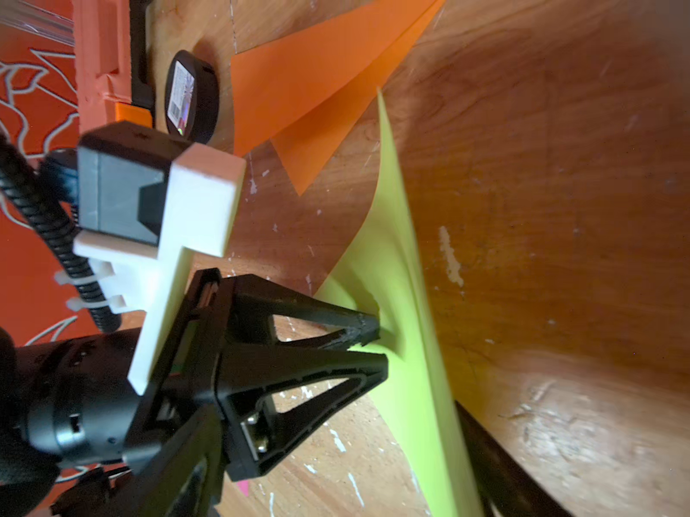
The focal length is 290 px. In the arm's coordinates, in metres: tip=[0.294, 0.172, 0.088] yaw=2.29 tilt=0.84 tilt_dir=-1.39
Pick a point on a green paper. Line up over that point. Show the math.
Green paper: at (374, 282)
Where the gripper would land: (433, 351)
Gap right in the picture ≈ -0.037 m
Gap up in the picture ≈ 0.029 m
Picture right, in the arm's axes = (cos(yaw), sin(yaw)) = (cos(2.29), sin(2.29)) = (-0.659, 0.752)
Picture up, in the arm's axes = (-sin(yaw), cos(yaw)) = (-0.752, -0.659)
Move = gap right × picture right + gap up × picture up = -0.037 × (-0.659, 0.752) + 0.029 × (-0.752, -0.659) = (0.003, -0.047) m
Goal = tip + move = (0.294, 0.172) + (0.003, -0.047) = (0.297, 0.125) m
Distance to move = √(0.003² + (-0.047)²) = 0.047 m
Lined up to begin with (within 0.02 m)? 0.047 ≥ 0.02, so no
